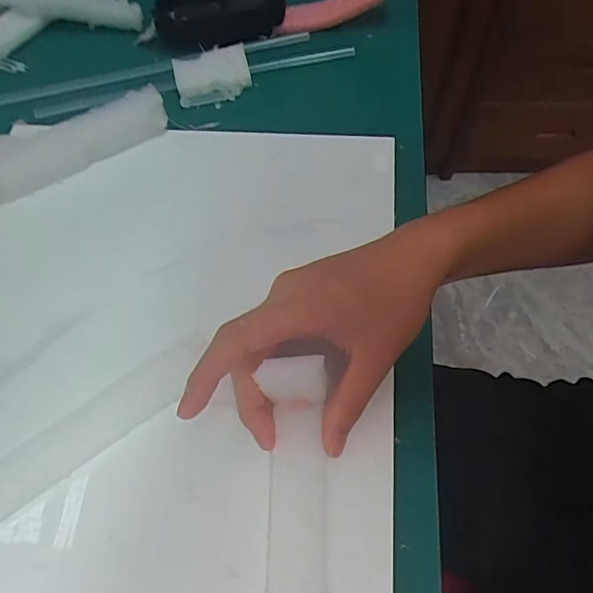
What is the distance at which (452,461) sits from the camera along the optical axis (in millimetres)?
438

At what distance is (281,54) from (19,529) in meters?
0.389

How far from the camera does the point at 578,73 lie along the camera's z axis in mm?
1003

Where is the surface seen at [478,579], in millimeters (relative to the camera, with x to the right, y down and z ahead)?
(142, 221, 401)

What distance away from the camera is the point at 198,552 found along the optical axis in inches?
10.37

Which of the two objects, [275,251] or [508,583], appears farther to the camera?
[508,583]

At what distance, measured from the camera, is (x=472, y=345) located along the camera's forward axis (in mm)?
1112

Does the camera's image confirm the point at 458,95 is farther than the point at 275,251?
Yes

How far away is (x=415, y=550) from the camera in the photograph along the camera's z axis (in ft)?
0.889

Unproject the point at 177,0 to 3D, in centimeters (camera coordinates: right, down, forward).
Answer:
(-10.5, -26.1, 45.3)

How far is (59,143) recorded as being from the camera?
37.1cm

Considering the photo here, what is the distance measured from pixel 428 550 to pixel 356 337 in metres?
0.121

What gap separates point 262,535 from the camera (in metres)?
0.263

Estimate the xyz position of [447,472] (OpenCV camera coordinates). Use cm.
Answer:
(12.8, 14.9, 43.6)

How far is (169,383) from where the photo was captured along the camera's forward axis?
0.300 meters

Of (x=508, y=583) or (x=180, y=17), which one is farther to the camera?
(x=180, y=17)

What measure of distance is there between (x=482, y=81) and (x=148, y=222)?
89.1 cm

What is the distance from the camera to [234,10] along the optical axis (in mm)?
464

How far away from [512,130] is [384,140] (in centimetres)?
94.2

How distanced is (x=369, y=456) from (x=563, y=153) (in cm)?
122.4

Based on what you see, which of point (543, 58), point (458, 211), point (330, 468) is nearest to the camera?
point (330, 468)

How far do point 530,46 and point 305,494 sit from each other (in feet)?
3.144

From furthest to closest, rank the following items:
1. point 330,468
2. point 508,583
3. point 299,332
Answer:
point 508,583 > point 330,468 > point 299,332
